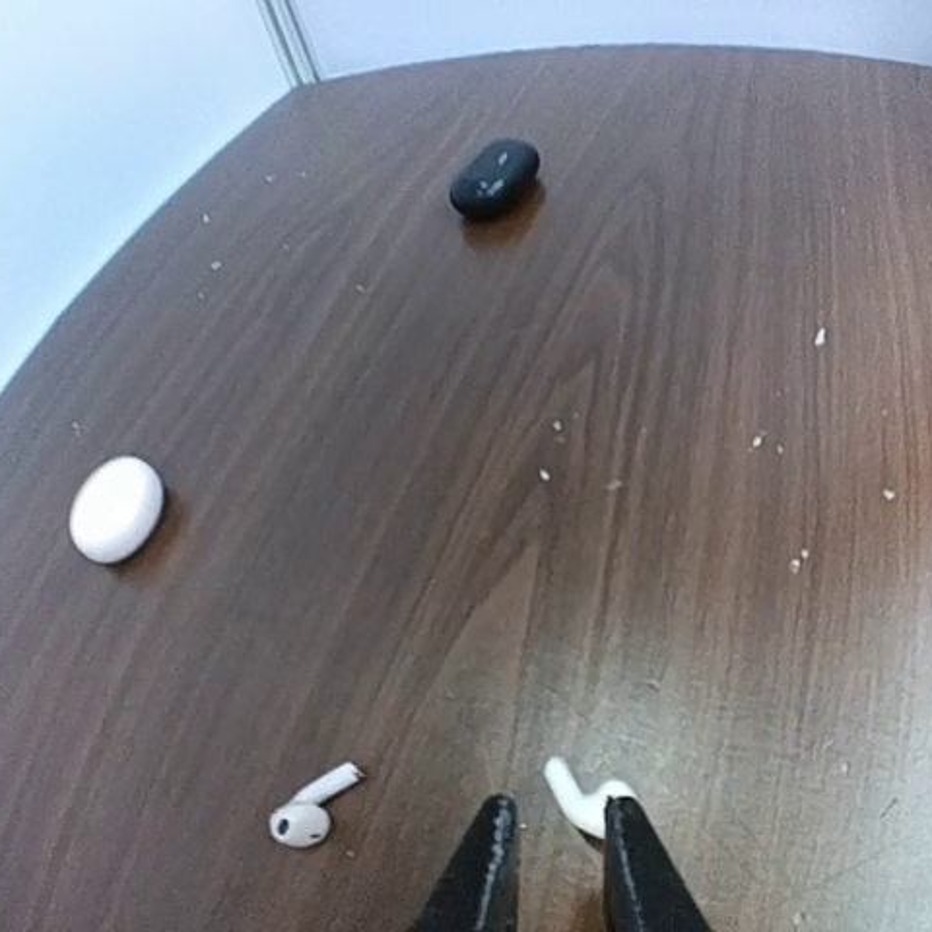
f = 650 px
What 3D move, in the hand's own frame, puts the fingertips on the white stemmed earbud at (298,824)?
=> left 0.074 m; down 0.065 m; forward 0.041 m
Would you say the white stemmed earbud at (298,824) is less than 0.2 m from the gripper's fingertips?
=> yes
